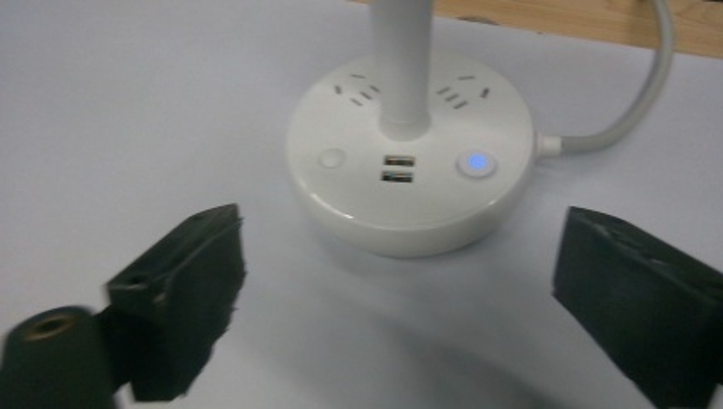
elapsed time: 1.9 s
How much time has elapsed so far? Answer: So far, 1.9 seconds have elapsed.
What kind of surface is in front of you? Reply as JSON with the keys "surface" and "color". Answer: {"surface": "smooth, flat surface", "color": "pale white"}
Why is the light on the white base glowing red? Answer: It's glowing blue, not red.
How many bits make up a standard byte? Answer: Eight bits
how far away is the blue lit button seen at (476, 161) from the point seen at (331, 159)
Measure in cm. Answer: My estimate is 6.4 cm.
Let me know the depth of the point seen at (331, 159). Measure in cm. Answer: Roughly 16.9 cm.
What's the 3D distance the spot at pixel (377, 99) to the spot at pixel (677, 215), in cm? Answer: That's roughly 14.9 cm.
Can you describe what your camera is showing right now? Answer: A round white base with power sockets, two USB ports and buttons sits on a pale surface, with a white post rising from it and a cable leading off to the right. My dark gripper fingers show at the lower left and lower right, and there is a strip of light wood at the top right.
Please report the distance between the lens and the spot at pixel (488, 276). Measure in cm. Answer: Close to 16.2 cm.
